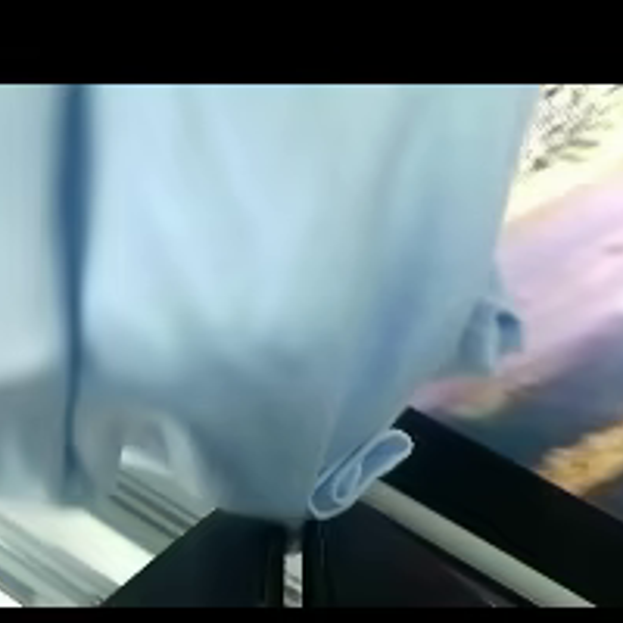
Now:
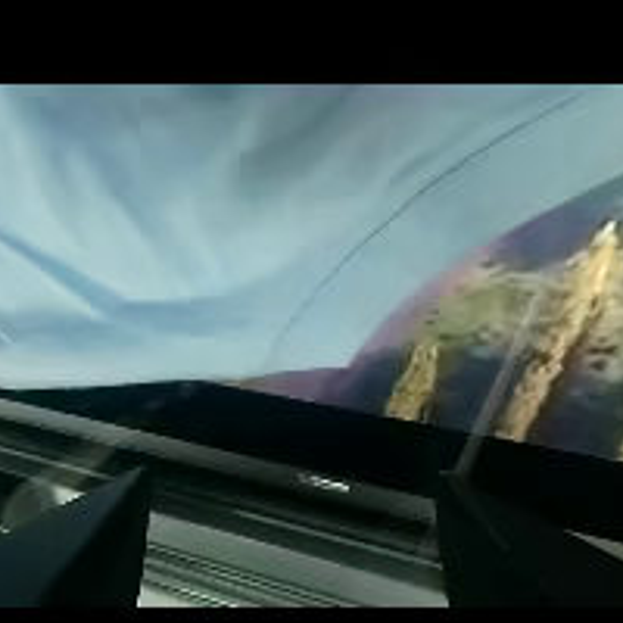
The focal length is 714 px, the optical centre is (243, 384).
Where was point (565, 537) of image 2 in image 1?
on the gripper
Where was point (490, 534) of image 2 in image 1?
on the gripper
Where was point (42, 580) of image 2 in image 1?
on the gripper
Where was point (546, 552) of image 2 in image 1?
on the gripper
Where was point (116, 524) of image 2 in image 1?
on the gripper
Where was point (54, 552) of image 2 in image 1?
on the gripper
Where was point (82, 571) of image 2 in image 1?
on the gripper
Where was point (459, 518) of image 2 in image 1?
on the gripper
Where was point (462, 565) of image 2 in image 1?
on the gripper
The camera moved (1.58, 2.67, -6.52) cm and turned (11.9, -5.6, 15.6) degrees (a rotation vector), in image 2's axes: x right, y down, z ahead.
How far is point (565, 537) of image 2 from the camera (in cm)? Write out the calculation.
In image 1: it moves with the camera, so can't triangulate
Estimated depth ≈ 12.5 cm
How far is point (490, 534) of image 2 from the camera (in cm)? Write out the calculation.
In image 1: it moves with the camera, so can't triangulate
Estimated depth ≈ 13.3 cm
